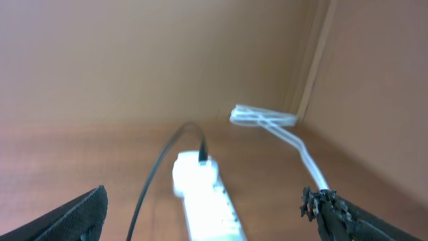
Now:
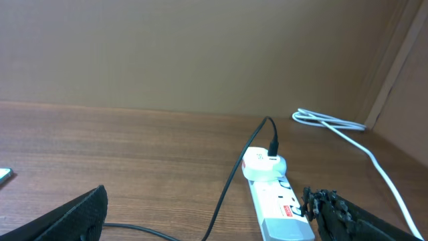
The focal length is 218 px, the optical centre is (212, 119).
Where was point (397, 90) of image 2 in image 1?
[319, 82]
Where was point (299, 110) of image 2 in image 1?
[237, 106]
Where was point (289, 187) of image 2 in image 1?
[223, 191]
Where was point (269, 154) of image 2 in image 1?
[199, 159]
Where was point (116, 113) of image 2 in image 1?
[28, 131]
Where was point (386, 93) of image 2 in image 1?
[311, 85]
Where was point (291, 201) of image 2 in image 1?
[226, 206]
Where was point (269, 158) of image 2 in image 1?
[200, 164]
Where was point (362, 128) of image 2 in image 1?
[295, 119]
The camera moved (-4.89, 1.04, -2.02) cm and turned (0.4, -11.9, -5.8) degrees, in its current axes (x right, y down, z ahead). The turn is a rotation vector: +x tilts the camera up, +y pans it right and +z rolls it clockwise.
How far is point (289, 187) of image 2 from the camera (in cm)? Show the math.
Match in image 1: (223, 191)
Lens distortion: small
Corrected for the turn = (223, 191) rotated by (-0.4, 11.9, 5.8) degrees = (262, 198)
Shift in x = 262 - 289 = -27 px
Pixels from centre = 262 - 212 = 50 px
Depth = (focal length · move right - pixels from centre · move ahead) / shift = (218 · (-4.89) - 50 · (-2.02)) / (-27) = (-1066.02 - (-101)) / (-27) = -965.02 / (-27) = 35.7 cm
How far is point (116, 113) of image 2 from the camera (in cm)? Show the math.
Match in image 1: (28, 131)
Lens distortion: small
Corrected for the turn = (28, 131) rotated by (-0.4, 11.9, 5.8) degrees = (94, 117)
Shift in x = 94 - 116 = -22 px
Pixels from centre = 94 - 212 = -118 px
Depth = (focal length · move right - pixels from centre · move ahead) / shift = (218 · (-4.89) - (-118) · (-2.02)) / (-22) = (-1066.02 - 238.36) / (-22) = -1304.38 / (-22) = 59.3 cm
